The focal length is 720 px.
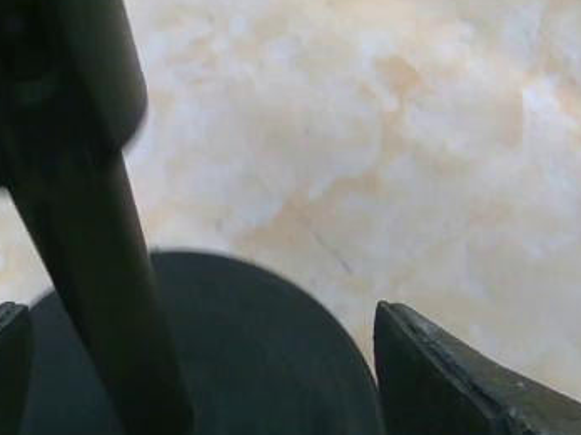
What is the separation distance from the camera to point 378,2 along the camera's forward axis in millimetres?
294

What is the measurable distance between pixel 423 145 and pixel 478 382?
0.495 ft

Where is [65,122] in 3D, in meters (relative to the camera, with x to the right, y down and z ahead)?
(-0.024, -0.010, 0.073)

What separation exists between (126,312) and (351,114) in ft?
0.527

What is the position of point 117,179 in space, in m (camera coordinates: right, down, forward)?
(-0.023, -0.005, 0.093)

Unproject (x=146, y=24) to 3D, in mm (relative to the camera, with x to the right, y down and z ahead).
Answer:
(-59, -78, 287)

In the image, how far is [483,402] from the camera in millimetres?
101

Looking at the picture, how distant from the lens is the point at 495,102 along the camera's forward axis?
0.263m

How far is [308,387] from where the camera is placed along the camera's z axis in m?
0.183

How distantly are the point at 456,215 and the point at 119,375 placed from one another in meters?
0.136

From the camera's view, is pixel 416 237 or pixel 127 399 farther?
pixel 416 237

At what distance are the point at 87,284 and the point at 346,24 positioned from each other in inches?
8.17

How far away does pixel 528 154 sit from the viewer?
0.820ft

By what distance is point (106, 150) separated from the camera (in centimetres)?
8.0

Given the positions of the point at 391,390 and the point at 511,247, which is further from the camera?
the point at 511,247

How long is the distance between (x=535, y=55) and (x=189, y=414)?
19.0 centimetres

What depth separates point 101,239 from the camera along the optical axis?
97mm

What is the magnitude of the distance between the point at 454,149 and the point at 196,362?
119 millimetres

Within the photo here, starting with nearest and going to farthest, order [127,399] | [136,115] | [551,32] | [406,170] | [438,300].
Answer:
[136,115]
[127,399]
[438,300]
[406,170]
[551,32]

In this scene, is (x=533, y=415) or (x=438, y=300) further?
(x=438, y=300)

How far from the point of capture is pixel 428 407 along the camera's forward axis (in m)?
0.121

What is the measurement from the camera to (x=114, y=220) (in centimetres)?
9.7

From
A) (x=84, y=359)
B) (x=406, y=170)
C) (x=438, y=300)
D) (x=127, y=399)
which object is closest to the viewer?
(x=127, y=399)
